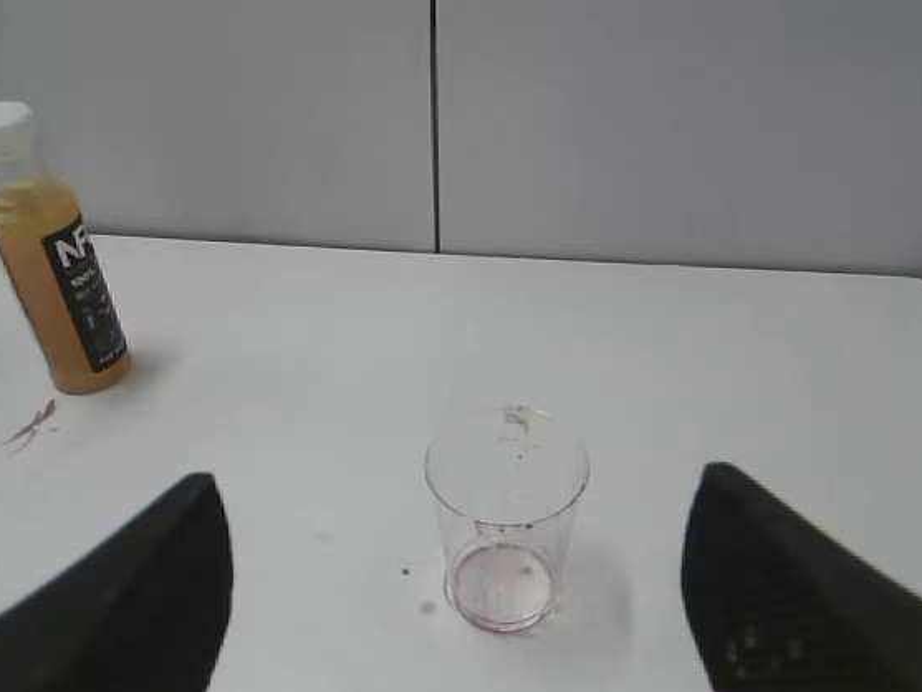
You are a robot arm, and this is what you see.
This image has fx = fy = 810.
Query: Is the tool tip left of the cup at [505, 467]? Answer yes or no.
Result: Yes
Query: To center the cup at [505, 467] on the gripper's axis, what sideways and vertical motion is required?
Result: Right by 2.6 cm and down by 13.9 cm
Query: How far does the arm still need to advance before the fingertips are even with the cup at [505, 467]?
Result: ~24.6 cm
